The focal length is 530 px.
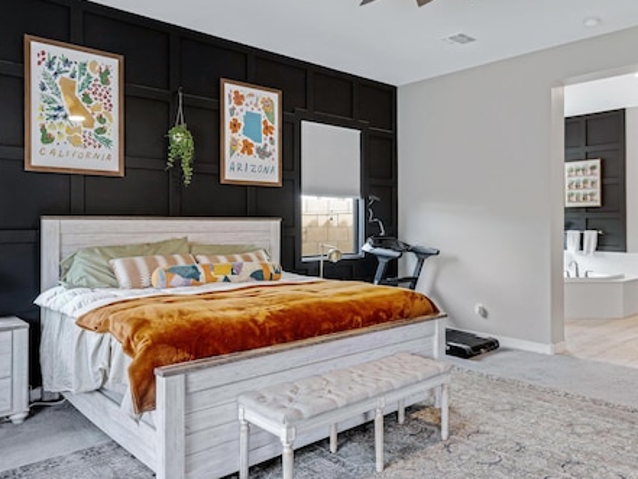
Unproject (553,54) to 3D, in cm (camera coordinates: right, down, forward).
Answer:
(223, -177, 484)

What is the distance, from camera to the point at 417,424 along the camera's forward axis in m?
3.28

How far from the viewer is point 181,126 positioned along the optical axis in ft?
15.2

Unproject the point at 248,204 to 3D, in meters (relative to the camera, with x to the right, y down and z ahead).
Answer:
(-0.67, -0.34, 5.20)

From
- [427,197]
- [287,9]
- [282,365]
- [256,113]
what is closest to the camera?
[282,365]

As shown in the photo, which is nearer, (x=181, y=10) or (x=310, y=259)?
(x=181, y=10)

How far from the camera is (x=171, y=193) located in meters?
4.71

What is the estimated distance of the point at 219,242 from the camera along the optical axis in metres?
4.86

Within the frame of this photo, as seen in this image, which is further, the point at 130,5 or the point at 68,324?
the point at 130,5

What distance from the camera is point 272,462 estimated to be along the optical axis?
2.84 meters

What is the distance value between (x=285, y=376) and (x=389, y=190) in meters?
3.99

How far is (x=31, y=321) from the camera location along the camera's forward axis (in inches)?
158

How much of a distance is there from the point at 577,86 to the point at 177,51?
4.43m

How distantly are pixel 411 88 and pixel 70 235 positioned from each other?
404 centimetres

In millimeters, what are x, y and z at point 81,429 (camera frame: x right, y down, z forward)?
(-1432, 1151, 3466)

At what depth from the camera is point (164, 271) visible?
392 cm

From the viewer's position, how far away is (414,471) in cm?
268

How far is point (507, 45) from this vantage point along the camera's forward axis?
15.9ft

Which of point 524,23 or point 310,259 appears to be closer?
point 524,23

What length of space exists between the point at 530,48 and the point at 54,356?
469cm

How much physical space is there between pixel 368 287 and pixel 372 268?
2.61 meters

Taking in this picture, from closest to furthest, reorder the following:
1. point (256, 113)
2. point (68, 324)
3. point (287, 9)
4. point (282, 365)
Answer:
point (282, 365), point (68, 324), point (287, 9), point (256, 113)

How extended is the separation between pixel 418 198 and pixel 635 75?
272cm
